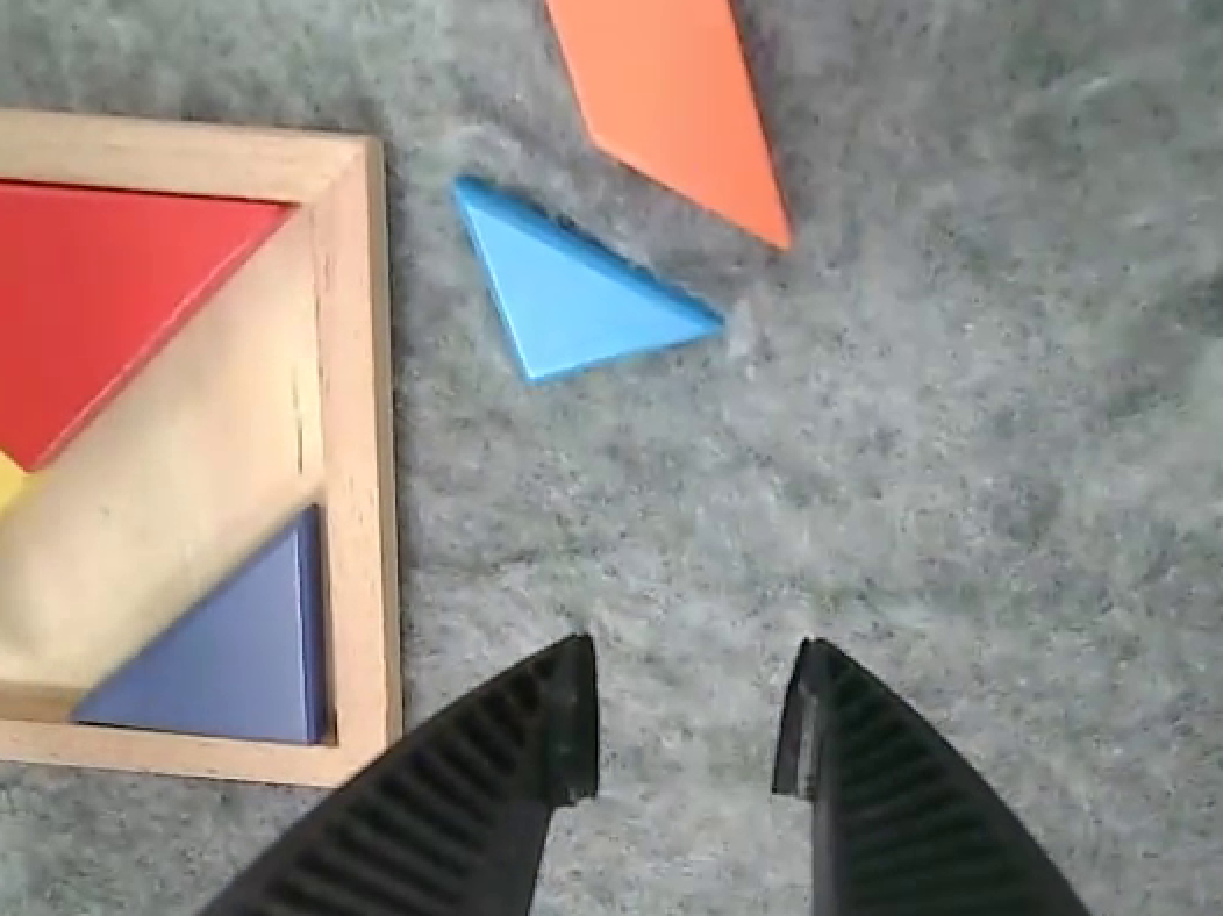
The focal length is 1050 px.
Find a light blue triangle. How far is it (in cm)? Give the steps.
Position in the image: (575, 296)
Opposite edges: (520, 367), (595, 241)
Size in pixels = √((595 − 520)² + (367 − 241)²) = 147 px
Real size ≈ 2.4 cm
Depth = focal length × real size / size in pixels = 1050 × 2.4 / 147 = 17.1 cm
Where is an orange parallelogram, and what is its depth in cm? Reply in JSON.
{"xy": [661, 77], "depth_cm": 15.5}
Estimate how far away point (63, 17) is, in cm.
16.4
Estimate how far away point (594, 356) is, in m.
0.17
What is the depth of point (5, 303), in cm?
17.2
